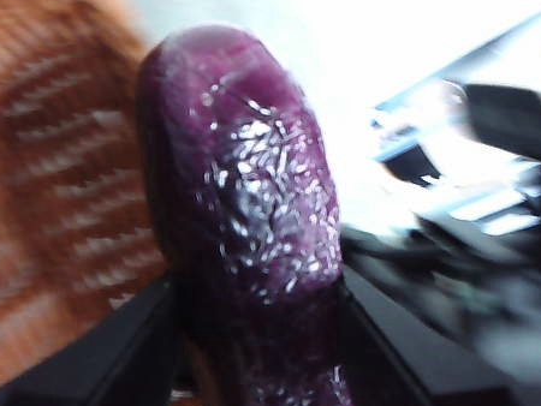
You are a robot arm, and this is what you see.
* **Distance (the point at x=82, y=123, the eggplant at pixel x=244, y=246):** 14.7 cm.
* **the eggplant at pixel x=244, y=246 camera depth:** 11.2 cm.
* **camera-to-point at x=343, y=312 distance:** 12.0 cm.
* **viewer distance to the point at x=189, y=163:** 10.9 cm.
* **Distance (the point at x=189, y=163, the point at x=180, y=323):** 4.2 cm.
